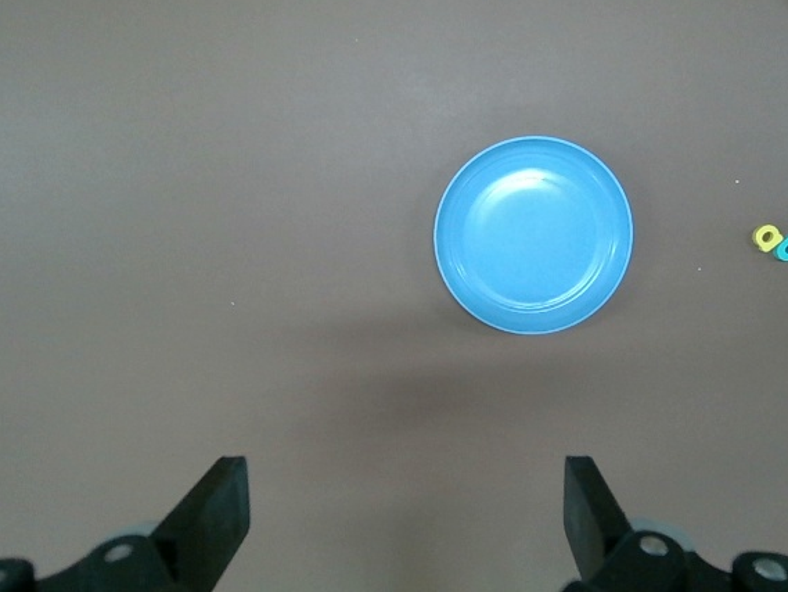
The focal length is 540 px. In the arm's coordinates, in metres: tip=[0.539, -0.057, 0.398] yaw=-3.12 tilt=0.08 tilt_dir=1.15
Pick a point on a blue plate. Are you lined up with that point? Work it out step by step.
Blue plate: at (535, 232)
Going straight down, the gripper lands at: (445, 265)
Error right in the picture ≈ 0.092 m
Error up in the picture ≈ 0.031 m
Picture right, in the arm's axes = (cos(yaw), sin(yaw)) = (cos(-3.12), sin(-3.12)) = (-1.000, -0.022)
Picture up, in the arm's axes = (-sin(yaw), cos(yaw)) = (0.022, -1.000)
Move = error right × picture right + error up × picture up = 0.092 × (-1.000, -0.022) + 0.031 × (0.022, -1.000) = (-0.091, -0.033) m
New position = tip + move = (0.539, -0.057) + (-0.091, -0.033) = (0.448, -0.090) m
Distance to move = √((-0.091)² + (-0.033)²) = 0.097 m
Lined up (within 0.02 m)? 0.097 ≥ 0.02, so no
